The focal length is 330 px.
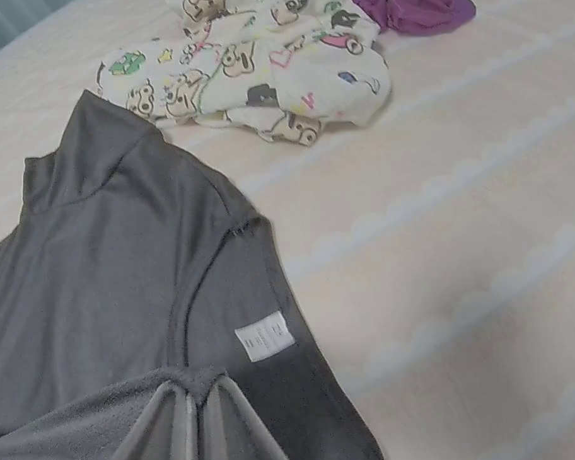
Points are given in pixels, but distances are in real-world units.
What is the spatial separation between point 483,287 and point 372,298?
6.8 centimetres

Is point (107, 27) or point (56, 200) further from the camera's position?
point (107, 27)

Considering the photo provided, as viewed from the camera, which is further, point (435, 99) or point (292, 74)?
point (435, 99)

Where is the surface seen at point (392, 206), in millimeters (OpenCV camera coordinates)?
(72, -15, 226)

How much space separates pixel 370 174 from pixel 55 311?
0.266m

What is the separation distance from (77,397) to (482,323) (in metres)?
0.258

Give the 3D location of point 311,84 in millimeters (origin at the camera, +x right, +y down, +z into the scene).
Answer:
(21, -102, 226)

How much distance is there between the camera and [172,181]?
250 mm

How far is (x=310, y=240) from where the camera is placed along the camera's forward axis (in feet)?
0.732

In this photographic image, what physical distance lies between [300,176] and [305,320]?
10.7cm

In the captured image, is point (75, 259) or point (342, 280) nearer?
point (342, 280)

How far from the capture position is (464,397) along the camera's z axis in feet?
0.536

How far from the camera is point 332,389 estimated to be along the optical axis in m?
0.174

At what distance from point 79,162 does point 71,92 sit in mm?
223

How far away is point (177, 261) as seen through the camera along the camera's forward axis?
0.726 ft

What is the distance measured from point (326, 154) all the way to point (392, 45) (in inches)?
6.27

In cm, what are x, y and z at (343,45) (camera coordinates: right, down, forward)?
(5.1, -14.5, 24.6)

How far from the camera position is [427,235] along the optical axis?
21.2cm

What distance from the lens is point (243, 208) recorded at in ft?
0.751

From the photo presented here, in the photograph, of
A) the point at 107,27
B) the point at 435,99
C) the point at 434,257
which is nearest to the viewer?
the point at 434,257

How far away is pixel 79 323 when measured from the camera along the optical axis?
207 millimetres

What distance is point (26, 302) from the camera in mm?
221

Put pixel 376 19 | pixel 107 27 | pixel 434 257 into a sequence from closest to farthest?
1. pixel 434 257
2. pixel 376 19
3. pixel 107 27
